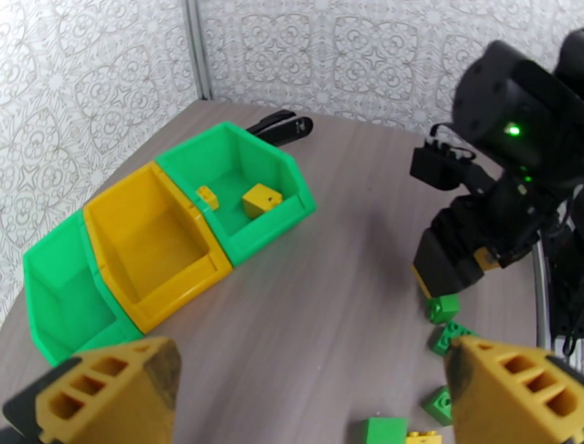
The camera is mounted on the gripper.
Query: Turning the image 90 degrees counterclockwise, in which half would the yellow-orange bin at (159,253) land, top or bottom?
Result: bottom
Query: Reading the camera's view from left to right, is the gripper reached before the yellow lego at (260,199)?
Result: no
